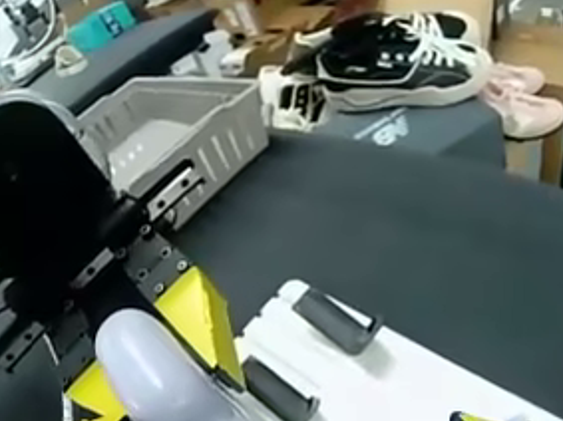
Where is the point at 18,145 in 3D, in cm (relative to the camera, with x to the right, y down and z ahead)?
(-11.0, -3.0, 15.0)

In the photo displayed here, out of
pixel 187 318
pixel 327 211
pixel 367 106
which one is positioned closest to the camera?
pixel 187 318

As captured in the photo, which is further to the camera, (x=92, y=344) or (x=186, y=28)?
(x=186, y=28)

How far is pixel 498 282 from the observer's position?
10.41 inches

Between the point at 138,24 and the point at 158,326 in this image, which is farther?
the point at 138,24

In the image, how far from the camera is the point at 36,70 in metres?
2.526

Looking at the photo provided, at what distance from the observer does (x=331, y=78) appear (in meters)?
0.677

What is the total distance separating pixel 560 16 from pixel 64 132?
5.434 ft

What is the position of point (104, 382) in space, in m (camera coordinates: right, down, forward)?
(-0.060, 0.056, 0.122)

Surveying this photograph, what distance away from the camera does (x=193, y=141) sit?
417mm

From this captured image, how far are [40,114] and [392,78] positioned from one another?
1.916 feet

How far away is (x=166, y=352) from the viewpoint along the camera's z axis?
10.7 centimetres

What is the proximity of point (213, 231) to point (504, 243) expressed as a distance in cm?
26.9

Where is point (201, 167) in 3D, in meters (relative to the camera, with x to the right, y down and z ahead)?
(-0.084, -0.046, 0.437)

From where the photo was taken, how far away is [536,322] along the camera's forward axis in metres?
0.232

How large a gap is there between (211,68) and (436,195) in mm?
1302

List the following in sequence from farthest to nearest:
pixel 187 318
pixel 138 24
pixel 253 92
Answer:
pixel 138 24
pixel 253 92
pixel 187 318

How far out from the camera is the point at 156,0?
2990 millimetres

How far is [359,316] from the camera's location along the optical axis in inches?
11.13

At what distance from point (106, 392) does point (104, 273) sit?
2.56 inches

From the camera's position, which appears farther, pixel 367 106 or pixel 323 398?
pixel 367 106

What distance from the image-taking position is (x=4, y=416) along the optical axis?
330mm

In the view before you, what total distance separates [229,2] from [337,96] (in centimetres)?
217.8
